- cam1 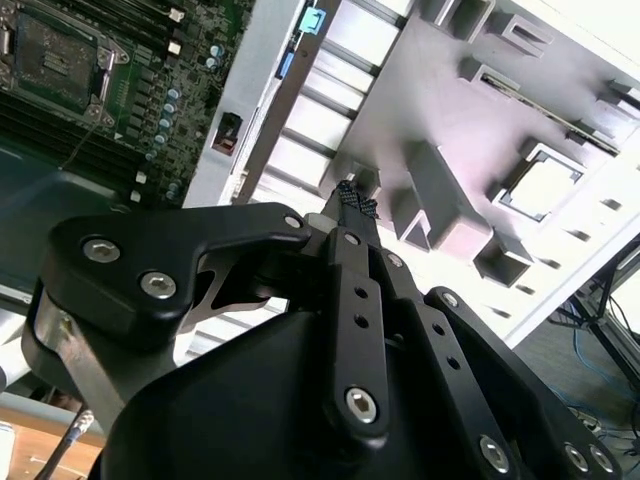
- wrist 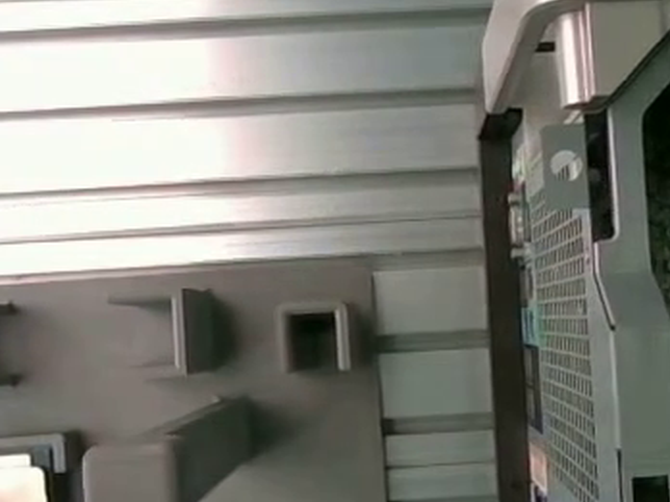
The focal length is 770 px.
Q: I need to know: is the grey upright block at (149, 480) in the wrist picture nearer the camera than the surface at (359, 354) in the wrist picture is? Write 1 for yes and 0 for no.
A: 1
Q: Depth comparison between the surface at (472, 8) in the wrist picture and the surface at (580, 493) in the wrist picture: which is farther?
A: The surface at (472, 8) in the wrist picture.
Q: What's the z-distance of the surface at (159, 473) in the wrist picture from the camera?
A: 22.5 centimetres.
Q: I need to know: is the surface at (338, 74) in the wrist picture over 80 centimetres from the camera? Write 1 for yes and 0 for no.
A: 0
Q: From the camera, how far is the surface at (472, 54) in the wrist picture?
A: 37.6 centimetres.
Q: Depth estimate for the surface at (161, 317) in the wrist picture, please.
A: 37.2 centimetres.
